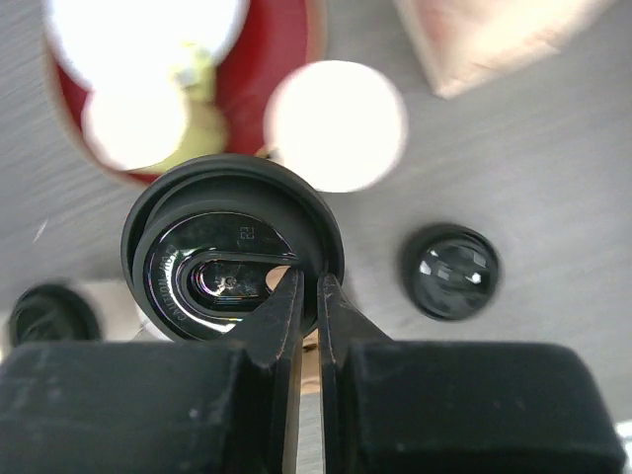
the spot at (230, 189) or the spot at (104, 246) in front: the spot at (230, 189)
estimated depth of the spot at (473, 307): 33.6 cm
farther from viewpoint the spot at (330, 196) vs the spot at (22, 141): the spot at (22, 141)
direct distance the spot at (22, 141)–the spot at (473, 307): 53.6 cm
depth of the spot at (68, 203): 45.2 cm
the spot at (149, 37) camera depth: 39.1 cm
